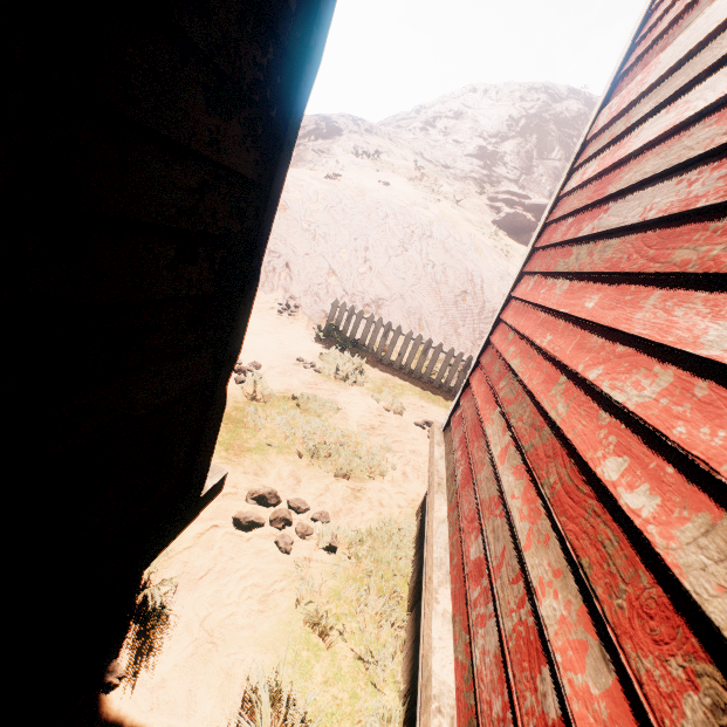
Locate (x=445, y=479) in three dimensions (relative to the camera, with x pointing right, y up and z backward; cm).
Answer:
(64, -90, -290)

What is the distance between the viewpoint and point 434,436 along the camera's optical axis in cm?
359

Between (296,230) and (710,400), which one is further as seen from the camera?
(296,230)

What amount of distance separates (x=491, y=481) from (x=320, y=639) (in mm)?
1613

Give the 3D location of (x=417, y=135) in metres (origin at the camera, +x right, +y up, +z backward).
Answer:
(4.70, 19.84, -32.67)

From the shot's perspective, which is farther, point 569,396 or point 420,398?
point 420,398

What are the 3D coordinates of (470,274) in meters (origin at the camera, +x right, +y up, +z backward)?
(3.75, 3.12, -13.15)

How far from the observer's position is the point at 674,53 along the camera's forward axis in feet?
6.23

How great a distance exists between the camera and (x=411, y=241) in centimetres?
1331

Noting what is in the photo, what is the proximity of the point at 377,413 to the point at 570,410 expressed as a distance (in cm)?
481

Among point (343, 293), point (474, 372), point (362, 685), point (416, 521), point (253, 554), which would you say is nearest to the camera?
point (362, 685)

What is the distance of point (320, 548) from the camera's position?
3.18 m

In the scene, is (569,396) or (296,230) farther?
(296,230)

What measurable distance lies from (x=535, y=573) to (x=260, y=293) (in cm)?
951

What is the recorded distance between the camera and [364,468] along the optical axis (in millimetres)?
4401

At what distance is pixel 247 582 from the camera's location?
2675 mm

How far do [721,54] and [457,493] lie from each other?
8.02 ft

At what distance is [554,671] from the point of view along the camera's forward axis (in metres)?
0.99

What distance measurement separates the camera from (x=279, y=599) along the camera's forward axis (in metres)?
2.64

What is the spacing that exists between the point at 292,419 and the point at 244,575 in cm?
243

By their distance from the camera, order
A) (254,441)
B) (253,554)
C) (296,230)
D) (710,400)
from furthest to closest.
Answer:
1. (296,230)
2. (254,441)
3. (253,554)
4. (710,400)

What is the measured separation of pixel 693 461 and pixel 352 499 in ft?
11.3

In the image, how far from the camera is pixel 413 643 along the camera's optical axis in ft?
8.05
